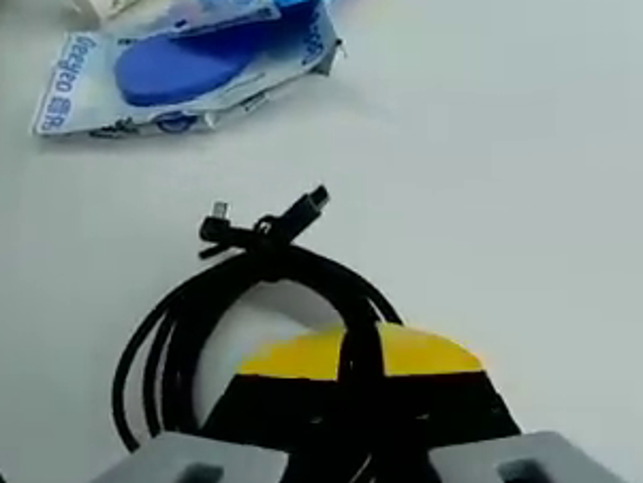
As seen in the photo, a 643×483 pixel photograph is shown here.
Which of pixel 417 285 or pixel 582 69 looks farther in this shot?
pixel 582 69

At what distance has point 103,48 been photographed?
11.23 inches

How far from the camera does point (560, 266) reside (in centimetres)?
16.7

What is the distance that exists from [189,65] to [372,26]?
0.12m

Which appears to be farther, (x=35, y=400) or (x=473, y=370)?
(x=35, y=400)

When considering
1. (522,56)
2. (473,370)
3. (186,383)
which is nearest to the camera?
(473,370)

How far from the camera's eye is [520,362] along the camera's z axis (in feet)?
0.50

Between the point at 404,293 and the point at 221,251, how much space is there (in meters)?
0.08

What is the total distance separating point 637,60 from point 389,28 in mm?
163

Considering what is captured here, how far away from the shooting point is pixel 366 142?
21.6cm

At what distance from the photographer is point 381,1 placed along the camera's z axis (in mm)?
276

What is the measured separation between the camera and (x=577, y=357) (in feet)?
0.48

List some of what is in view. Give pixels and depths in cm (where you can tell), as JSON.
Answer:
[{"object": "flat white-and-blue packet", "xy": [82, 90], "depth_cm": 26.8}, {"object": "coiled black cable", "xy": [225, 321]}]

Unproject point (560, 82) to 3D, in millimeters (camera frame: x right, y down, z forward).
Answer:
(133, -82, 213)

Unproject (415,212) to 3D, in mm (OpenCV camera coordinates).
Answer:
(41, -12, 192)

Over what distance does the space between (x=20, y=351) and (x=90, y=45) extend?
0.737 ft

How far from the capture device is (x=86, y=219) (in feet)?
0.73

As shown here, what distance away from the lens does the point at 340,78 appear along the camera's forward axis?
0.795ft
